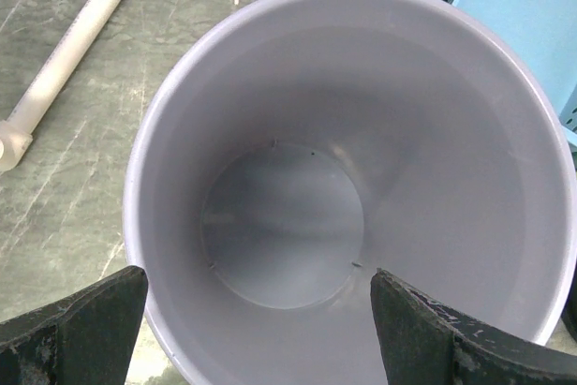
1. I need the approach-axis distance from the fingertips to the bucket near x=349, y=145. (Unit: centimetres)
It's 26.3 centimetres.
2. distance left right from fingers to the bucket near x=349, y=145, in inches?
Maybe 3.4 inches right.
